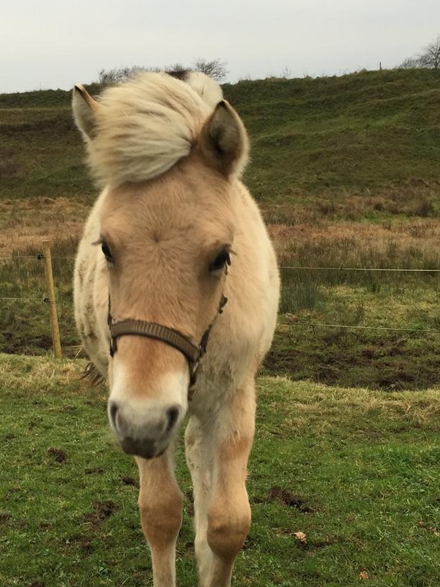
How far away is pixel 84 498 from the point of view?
5.16 meters

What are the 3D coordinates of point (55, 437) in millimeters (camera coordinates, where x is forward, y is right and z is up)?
(6608, -1712, -1494)

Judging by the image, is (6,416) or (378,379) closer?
(6,416)

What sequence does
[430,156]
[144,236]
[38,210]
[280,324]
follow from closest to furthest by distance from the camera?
[144,236] < [280,324] < [38,210] < [430,156]

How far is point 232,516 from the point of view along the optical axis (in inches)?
116

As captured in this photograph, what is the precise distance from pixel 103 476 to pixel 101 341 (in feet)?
7.60

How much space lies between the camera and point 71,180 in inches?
1853

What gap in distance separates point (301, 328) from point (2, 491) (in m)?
7.42

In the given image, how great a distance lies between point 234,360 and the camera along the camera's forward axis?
3038 mm

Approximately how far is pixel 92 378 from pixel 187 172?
3164 mm

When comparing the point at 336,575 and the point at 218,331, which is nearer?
the point at 218,331

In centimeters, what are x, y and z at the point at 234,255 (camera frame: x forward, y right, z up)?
(305, 6, 16)

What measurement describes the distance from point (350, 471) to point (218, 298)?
11.7ft

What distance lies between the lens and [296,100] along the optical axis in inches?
2363

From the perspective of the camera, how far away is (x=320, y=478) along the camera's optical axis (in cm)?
557

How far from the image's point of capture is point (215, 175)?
2734 millimetres

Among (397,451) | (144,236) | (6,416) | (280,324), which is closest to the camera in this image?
(144,236)

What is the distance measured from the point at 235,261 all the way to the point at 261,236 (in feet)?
2.40

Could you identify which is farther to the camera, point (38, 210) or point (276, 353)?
point (38, 210)

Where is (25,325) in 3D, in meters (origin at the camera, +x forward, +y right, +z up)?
(12.49, -3.76, -0.62)

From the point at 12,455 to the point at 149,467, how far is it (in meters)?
3.46

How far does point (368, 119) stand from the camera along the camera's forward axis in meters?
54.1

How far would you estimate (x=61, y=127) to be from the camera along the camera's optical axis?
56.2 meters
